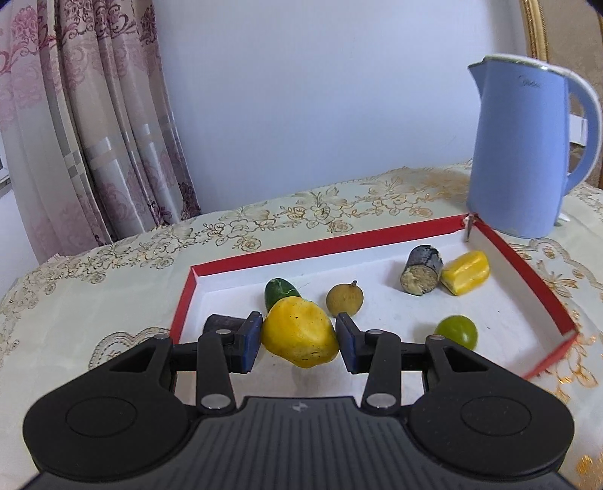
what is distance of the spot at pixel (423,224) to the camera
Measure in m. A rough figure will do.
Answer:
I'd say 0.28 meters.
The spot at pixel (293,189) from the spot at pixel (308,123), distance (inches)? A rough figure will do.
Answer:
~11 inches
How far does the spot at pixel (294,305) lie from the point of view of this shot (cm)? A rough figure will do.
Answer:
About 14 centimeters.
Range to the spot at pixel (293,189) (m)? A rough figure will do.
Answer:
The depth is 1.08 meters.
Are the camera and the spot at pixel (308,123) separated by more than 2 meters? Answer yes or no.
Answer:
No
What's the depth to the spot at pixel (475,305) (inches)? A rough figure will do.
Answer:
Its depth is about 8 inches.
